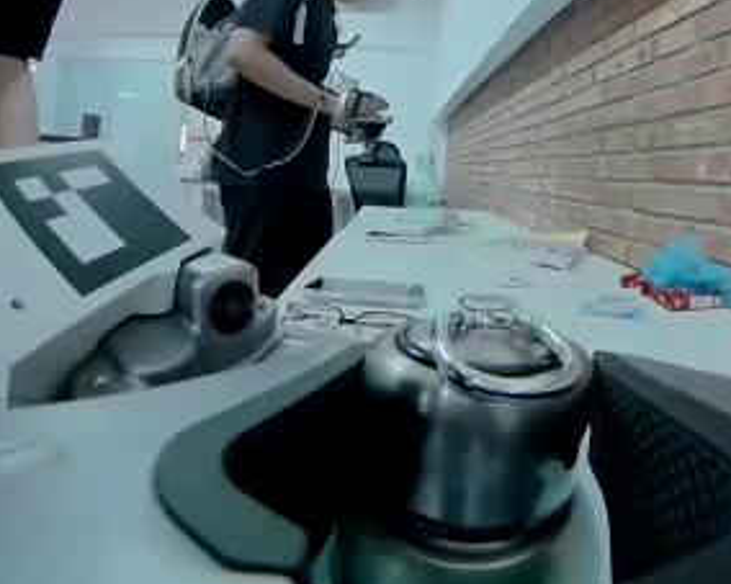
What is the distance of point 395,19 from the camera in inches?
125.53

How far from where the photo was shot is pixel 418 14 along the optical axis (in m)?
3.12

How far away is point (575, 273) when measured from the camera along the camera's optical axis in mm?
606

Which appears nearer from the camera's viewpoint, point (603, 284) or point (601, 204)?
point (603, 284)

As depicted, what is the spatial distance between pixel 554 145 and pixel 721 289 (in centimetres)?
73.9

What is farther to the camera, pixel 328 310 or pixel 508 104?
pixel 508 104

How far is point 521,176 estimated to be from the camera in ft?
4.23

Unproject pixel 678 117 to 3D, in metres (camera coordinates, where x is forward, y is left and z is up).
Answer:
(0.437, -0.498, 0.263)

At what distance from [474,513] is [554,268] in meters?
0.64

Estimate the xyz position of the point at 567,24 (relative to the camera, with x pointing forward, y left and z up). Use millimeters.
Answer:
(801, -543, 748)

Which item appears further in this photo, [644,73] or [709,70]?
[644,73]

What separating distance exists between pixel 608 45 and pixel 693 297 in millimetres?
620

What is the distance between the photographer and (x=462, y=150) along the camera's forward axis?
8.836ft

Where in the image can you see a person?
(284, 132)

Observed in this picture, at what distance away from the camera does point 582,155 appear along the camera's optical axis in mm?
804

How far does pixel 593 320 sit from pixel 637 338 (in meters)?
0.06

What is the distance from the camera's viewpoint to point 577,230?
861 mm

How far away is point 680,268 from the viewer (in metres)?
0.42
